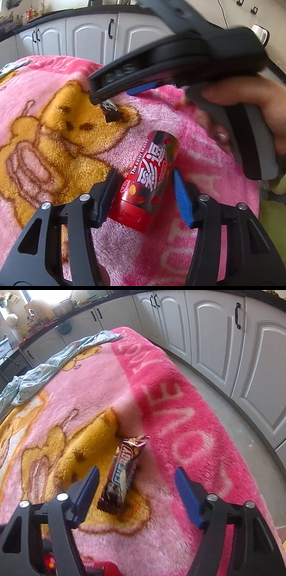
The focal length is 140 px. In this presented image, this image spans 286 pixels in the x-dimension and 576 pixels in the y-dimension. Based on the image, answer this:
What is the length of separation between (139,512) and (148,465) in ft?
0.153

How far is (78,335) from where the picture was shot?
1061 mm

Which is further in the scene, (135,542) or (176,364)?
(176,364)

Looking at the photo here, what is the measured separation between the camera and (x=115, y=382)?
214 millimetres

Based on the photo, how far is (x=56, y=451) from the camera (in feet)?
0.558

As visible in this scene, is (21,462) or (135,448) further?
(21,462)

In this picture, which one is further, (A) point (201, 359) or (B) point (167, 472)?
(A) point (201, 359)

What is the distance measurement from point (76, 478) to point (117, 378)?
0.545ft

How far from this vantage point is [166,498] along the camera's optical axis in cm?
11.4

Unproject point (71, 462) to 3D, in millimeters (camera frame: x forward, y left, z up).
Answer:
(144, 81, -33)

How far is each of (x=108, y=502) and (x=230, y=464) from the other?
12.0 cm

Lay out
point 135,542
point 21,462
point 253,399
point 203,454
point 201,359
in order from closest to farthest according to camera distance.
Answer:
1. point 135,542
2. point 203,454
3. point 21,462
4. point 253,399
5. point 201,359

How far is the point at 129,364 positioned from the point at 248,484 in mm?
252

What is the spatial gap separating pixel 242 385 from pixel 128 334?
595 mm

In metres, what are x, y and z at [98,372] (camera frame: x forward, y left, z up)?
(0.250, 0.088, 0.120)

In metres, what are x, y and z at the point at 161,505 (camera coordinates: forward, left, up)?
(0.112, -0.017, -0.064)

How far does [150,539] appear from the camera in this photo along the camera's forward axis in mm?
97

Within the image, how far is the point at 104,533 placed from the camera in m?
0.105

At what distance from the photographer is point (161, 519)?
10.5 centimetres

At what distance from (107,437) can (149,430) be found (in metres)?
0.047

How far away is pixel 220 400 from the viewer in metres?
0.821

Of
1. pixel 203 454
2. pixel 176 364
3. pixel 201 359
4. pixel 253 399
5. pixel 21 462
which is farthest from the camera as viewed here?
pixel 176 364

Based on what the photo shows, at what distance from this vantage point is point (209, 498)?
0.239ft
